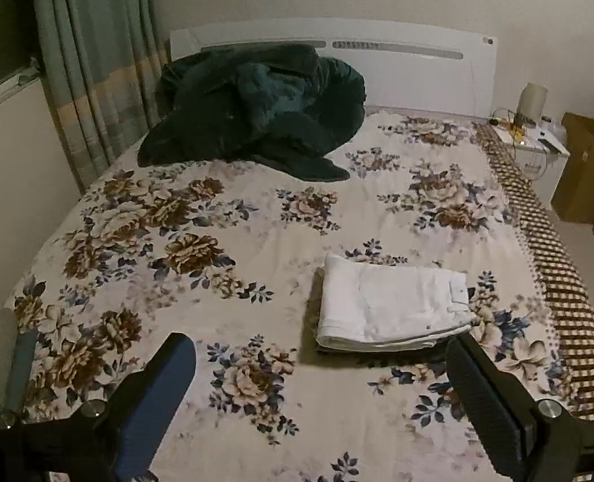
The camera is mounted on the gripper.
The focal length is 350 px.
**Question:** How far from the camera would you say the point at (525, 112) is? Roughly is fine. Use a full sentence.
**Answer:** The point at (525, 112) appears at a camera distance of 1.5 m.

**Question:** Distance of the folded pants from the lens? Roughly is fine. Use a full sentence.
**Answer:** Seen from the camera, the folded pants lies at a depth of 0.6 m.

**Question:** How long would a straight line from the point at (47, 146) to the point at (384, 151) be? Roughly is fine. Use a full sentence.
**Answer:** The real-world distance between the point at (47, 146) and the point at (384, 151) is approximately 1.4 m.

